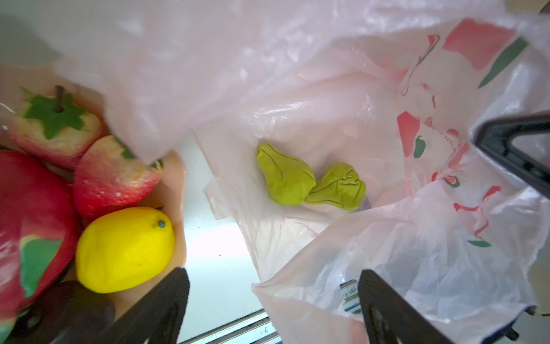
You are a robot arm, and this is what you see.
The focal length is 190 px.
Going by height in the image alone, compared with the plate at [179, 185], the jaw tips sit lower.
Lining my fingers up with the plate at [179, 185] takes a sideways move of 9.2 centimetres to the left.
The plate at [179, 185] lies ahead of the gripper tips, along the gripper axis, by 9.9 centimetres.
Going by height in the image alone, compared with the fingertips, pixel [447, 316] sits lower.
